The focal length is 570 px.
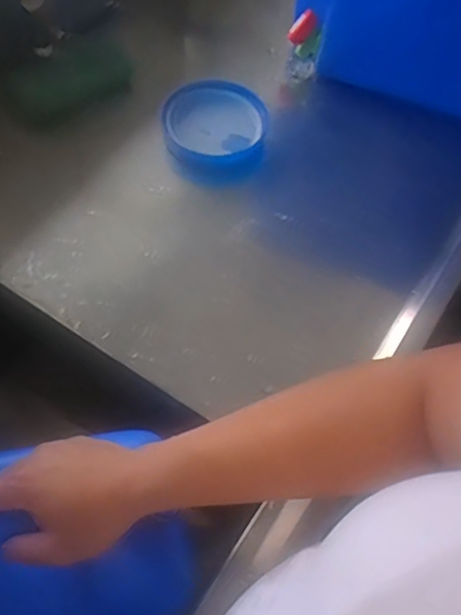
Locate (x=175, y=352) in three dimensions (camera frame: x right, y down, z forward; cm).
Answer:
(-5.3, 4.4, 54.9)

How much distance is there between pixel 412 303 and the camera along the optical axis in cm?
58.7

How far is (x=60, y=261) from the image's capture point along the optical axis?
58.8cm

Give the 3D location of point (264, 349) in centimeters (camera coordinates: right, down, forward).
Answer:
(3.3, 4.1, 55.7)

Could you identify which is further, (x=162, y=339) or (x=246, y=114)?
(x=246, y=114)

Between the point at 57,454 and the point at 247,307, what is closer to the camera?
the point at 57,454

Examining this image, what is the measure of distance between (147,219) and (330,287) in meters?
0.208

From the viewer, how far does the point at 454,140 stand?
2.367ft

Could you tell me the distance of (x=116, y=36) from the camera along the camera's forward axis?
2.896 feet

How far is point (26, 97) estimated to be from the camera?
685 mm

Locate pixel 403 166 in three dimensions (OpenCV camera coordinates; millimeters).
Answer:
(206, -166, 699)

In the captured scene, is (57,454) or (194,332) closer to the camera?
(57,454)

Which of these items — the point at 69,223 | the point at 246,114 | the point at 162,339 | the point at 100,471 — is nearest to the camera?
the point at 100,471

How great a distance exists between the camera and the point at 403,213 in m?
0.662

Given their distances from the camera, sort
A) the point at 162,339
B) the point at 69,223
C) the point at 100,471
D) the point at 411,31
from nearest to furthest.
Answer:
1. the point at 100,471
2. the point at 162,339
3. the point at 69,223
4. the point at 411,31

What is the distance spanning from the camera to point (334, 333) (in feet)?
1.870

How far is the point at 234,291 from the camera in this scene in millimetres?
587

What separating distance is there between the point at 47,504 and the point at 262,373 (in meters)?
0.237

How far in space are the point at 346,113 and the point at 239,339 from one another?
1.130ft

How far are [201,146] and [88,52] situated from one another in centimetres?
18.4

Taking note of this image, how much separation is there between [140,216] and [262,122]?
199 mm

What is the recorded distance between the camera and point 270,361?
1.803 feet

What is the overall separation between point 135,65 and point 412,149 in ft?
1.494
